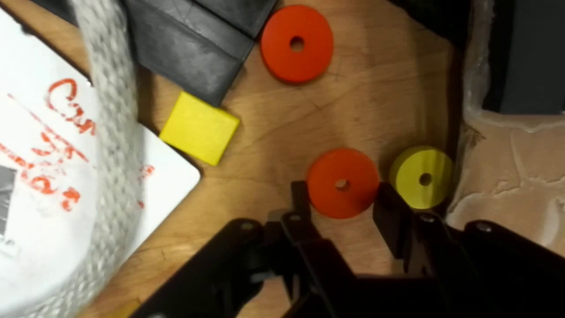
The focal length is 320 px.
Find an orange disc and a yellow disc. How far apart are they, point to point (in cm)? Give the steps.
Orange disc: at (297, 24), depth ≈ 15.5 cm
Yellow disc: at (422, 167), depth ≈ 18.0 cm
Gap across the image ≈ 9.8 cm
Depth gap = 18.0 - 15.5 = 2.5 cm
Straight-line distance = √(gap across the image² + depth gap²) = √(9.8² + 2.5²) = 10.1 cm
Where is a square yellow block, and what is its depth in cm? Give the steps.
Location: (199, 130)
Edges: (171, 115), (227, 143)
Apparent span = √((227 - 171)² + (143 - 115)²) = 63 px
Physical span ≈ 3.1 cm
Depth = focal length · physical span / apparent span = 320 · 3.1 / 63 = 15.7 cm
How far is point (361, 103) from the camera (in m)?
0.178
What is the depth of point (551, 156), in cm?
16.8
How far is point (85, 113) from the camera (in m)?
0.158
